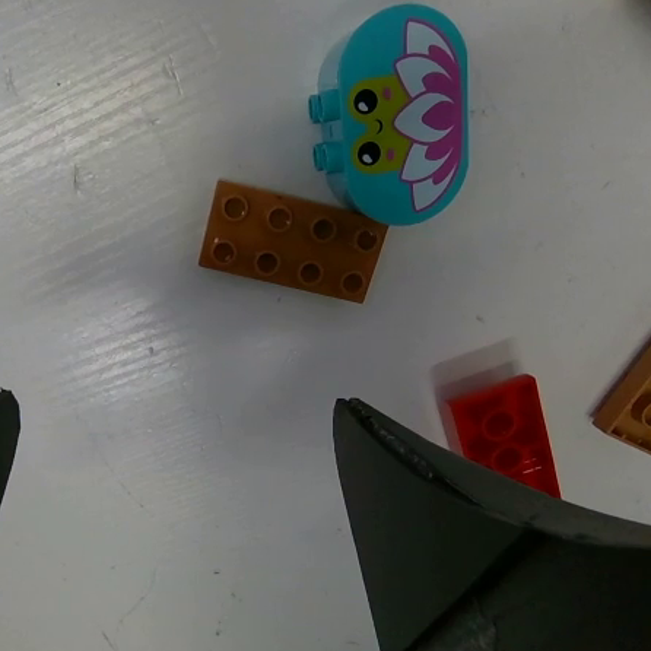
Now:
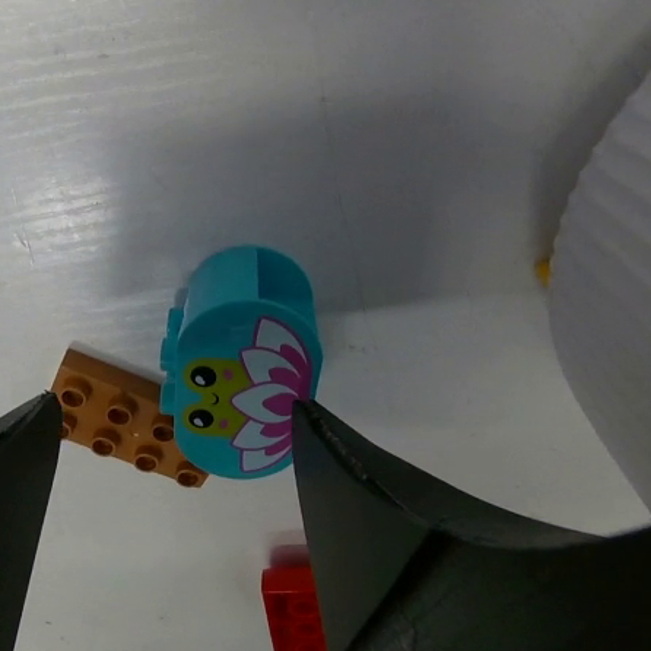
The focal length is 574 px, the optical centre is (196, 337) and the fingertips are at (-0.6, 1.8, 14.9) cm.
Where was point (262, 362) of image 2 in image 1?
[415, 71]
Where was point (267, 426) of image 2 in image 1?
[431, 147]
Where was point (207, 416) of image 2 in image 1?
[375, 149]
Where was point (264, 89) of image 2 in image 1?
out of view
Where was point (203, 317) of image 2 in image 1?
[357, 33]
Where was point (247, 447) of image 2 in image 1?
[415, 178]
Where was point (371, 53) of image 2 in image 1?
out of view
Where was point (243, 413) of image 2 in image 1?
[406, 137]
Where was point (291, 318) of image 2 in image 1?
[434, 16]
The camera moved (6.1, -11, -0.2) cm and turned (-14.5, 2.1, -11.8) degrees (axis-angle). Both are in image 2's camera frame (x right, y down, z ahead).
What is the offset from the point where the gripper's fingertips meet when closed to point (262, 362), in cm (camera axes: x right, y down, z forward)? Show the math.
In image 1: (415, 71)
Lens distortion: small
With the camera's turn undone = (415, 71) rotated by (14.5, -2.1, 11.8) degrees = (496, -66)
Shift in y = -66 - 362 = -428 px
Pixels from centre = -66 - 337 = -403 px
Depth = (focal length × move down - pixels from centre × move ahead) / shift = (574 × (-11) - (-403) × (-0.2)) / (-428) = (-6314 - 80.6) / (-428) = -6394.6 / (-428) = 14.9 cm
Right of the camera = (x - centre x) × depth / focal length = (262 - 196) × 14.9 / 574 = 1.7 cm
Down from the camera = (y - centre y) × depth / focal length = (362 - 337) × 14.9 / 574 = 0.6 cm
Offset = (right, down, depth) - fingertips = (1.7, 0.6, 14.9) - (-0.6, 1.8, 14.9) = (2.3, -1.2, 0.0) cm
Between the fingers? maybe
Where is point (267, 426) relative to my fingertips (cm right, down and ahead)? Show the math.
In image 1: (431, 147)
Lens distortion: small
With the camera's turn undone = (431, 147) rotated by (14.5, -2.1, 11.8) degrees = (485, 32)
Shift in y = 32 - 426 = -394 px
Pixels from centre = 32 - 337 = -305 px
Depth = (focal length × move down - pixels from centre × move ahead) / shift = (574 × (-11) - (-305) × (-0.2)) / (-394) = (-6314 - 61) / (-394) = -6375 / (-394) = 16.2 cm
Right of the camera = (x - centre x) × depth / focal length = (267 - 196) × 16.2 / 574 = 2.0 cm
Down from the camera = (y - centre y) × depth / focal length = (426 - 337) × 16.2 / 574 = 2.5 cm
Offset = (right, down, depth) - fingertips = (2.0, 2.5, 16.2) - (-0.6, 1.8, 14.9) = (2.6, 0.7, 1.3) cm
Between the fingers? maybe
